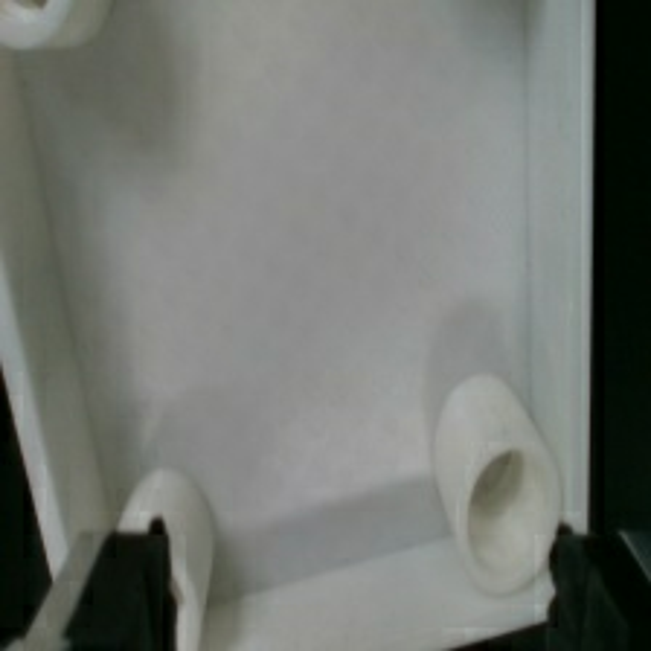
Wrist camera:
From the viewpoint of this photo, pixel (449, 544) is 6.7 inches away.
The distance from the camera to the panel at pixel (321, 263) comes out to 6.0 inches.
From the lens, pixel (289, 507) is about 6.6 inches away.
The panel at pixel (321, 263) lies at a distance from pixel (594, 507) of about 4.7 inches.
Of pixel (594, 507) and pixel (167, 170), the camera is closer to pixel (167, 170).
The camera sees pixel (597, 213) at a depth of 6.1 inches.
